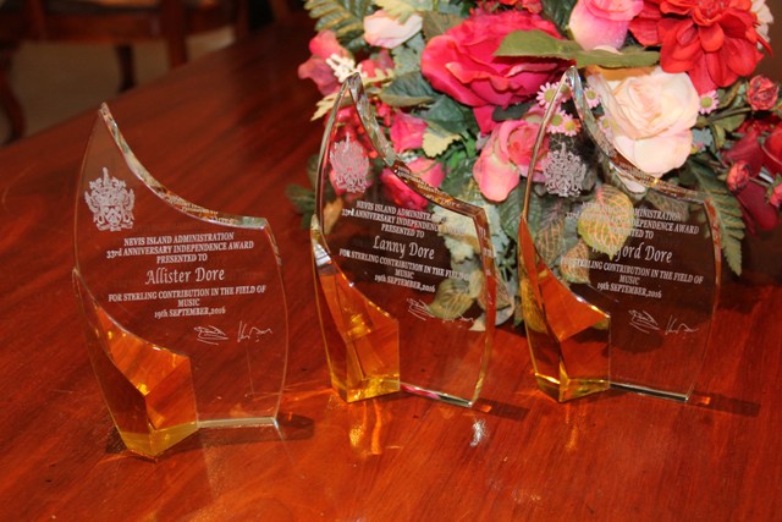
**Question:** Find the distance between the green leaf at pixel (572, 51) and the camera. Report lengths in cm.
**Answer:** 98.1 cm

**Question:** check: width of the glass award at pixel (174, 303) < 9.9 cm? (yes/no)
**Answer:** no

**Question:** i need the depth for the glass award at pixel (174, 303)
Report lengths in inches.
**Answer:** 36.6 in

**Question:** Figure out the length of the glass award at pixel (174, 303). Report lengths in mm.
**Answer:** 211 mm

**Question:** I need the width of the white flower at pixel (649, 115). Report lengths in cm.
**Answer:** 8.0 cm

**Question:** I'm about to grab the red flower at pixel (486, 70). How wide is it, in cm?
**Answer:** 9.6 cm

